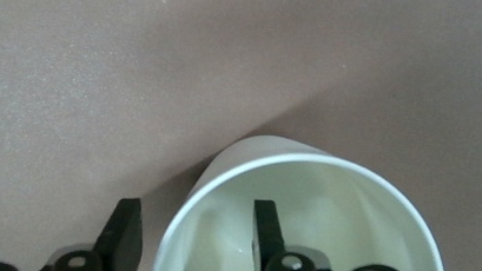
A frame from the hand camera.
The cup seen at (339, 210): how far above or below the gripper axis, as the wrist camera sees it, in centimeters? up by 0.1cm
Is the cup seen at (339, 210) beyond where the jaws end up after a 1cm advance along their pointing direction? yep
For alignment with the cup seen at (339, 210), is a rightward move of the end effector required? yep
